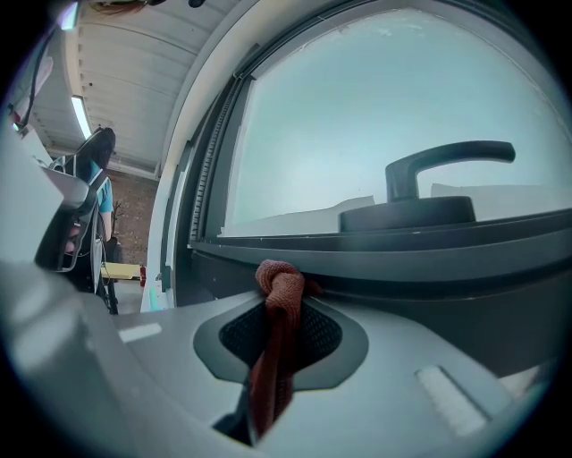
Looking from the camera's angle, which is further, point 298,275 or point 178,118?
point 178,118

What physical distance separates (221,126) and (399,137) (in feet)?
1.576

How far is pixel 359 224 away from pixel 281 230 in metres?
0.131

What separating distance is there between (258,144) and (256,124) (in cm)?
10.1

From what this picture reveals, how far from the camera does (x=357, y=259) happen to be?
66 mm

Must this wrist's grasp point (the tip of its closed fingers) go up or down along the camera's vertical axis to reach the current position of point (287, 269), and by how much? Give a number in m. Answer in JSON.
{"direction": "up", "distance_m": 0.020}

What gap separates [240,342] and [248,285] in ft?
0.296

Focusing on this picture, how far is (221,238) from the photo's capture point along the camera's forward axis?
0.223 metres

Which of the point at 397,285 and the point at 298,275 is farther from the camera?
the point at 298,275

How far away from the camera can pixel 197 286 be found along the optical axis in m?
0.318

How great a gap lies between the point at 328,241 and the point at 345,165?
11.7cm

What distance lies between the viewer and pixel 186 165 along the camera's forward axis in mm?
1600

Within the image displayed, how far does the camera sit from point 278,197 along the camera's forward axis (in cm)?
23.2

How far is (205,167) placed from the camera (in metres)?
0.332

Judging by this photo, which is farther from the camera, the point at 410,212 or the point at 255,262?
the point at 255,262

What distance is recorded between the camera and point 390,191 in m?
0.098

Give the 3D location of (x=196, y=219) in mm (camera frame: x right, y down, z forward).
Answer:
(-233, -14, 311)

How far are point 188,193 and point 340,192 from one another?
0.382 meters

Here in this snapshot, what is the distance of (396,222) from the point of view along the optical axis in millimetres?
86

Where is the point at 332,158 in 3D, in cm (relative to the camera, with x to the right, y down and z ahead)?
(6.4, -9.3, 17.3)

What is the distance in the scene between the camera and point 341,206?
0.505 feet

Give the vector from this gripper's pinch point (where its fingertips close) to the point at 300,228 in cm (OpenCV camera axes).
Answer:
(2.7, -4.8, 8.3)

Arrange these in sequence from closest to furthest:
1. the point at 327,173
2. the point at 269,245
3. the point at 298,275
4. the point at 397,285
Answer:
the point at 397,285 < the point at 298,275 < the point at 269,245 < the point at 327,173

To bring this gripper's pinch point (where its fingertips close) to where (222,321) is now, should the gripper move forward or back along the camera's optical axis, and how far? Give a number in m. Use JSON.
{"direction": "back", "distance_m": 0.053}

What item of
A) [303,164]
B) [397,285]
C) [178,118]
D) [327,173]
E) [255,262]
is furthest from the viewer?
[178,118]

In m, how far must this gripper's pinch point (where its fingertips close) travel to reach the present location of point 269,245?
0.046

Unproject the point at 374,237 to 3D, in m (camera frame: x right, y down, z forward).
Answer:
(0.058, 0.008, 0.080)
